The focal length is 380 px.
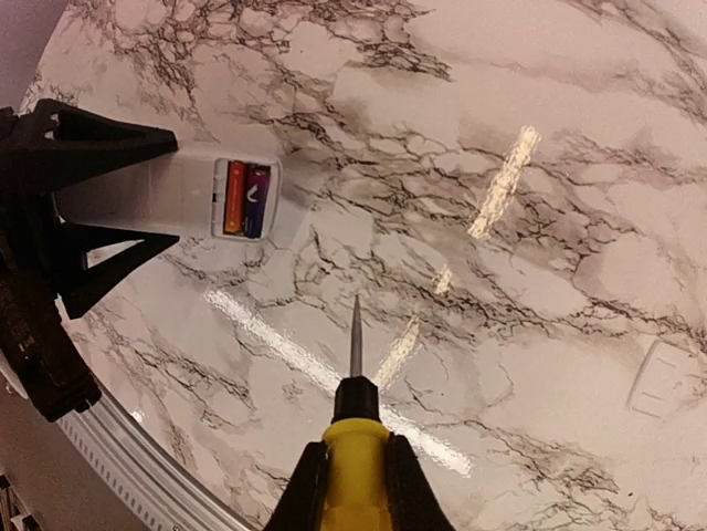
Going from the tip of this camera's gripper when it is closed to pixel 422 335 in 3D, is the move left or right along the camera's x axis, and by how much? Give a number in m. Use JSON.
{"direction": "right", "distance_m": 0.046}

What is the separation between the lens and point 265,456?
26.8 cm

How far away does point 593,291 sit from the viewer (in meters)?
0.197

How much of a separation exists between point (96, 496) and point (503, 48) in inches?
24.59

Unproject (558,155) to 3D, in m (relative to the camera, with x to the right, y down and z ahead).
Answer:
(0.130, -0.065, 0.201)

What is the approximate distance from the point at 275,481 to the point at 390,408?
0.392 ft

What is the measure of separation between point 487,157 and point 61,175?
22.4 centimetres

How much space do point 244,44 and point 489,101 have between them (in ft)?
0.630

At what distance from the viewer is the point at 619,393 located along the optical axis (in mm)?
191

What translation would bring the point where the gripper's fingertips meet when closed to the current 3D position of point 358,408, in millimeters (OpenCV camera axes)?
(1, -12, 5)

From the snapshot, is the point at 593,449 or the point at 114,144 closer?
the point at 114,144

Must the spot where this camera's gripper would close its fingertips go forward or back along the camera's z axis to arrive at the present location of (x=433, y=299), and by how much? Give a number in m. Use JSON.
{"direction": "forward", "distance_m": 0.134}

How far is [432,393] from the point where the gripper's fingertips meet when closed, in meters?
0.148

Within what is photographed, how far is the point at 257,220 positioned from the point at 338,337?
9.5 centimetres

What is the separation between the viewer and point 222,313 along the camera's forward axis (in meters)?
0.274

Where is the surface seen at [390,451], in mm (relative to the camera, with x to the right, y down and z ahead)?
(11, 45, 82)

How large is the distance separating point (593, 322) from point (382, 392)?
142 mm

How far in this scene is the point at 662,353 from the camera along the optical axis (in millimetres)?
181

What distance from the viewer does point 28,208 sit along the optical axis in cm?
12.0

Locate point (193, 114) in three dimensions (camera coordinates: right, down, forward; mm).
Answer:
(-123, -121, 278)

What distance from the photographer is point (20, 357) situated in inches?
3.39

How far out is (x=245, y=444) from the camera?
0.273 metres

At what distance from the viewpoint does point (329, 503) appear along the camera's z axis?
7.3 centimetres

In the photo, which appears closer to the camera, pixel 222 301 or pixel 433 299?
pixel 433 299

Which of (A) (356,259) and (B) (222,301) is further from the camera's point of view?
(B) (222,301)
